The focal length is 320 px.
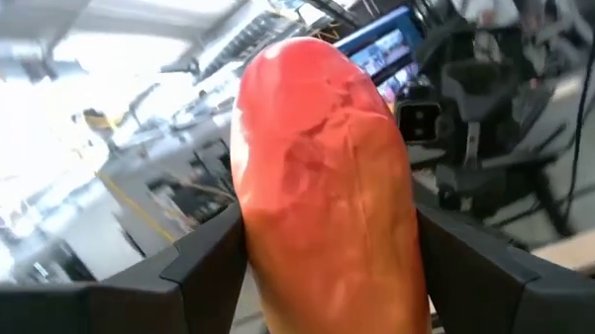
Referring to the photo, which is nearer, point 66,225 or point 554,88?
point 554,88

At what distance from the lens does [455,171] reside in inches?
11.41

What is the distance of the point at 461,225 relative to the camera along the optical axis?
0.086 meters

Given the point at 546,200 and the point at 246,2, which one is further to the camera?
the point at 246,2

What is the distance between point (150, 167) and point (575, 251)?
4459 mm

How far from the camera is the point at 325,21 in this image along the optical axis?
14.592 feet

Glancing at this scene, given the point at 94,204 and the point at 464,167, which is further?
the point at 94,204

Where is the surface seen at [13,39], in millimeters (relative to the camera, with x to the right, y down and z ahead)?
(-2665, -1203, 3014)

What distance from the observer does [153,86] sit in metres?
4.297

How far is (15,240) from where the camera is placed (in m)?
3.591

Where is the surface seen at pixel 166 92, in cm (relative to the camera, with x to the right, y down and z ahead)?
(-179.4, -102.6, 441.1)

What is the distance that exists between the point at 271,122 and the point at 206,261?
0.041 metres

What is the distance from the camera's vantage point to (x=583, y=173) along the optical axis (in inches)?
83.28

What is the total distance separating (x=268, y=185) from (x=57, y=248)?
4.699m

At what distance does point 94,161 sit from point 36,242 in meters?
1.093

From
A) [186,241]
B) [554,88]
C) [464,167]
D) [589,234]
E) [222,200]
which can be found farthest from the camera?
[222,200]

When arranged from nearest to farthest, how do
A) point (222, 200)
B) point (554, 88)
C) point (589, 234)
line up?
point (589, 234) < point (554, 88) < point (222, 200)

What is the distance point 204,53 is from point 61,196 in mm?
2514

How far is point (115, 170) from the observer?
408.4cm

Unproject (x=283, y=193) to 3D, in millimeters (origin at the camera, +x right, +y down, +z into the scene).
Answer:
(-4, 7, 86)

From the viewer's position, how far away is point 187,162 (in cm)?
450.6

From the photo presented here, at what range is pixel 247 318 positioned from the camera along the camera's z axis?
10.099 feet

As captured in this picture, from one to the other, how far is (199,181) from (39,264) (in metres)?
2.020
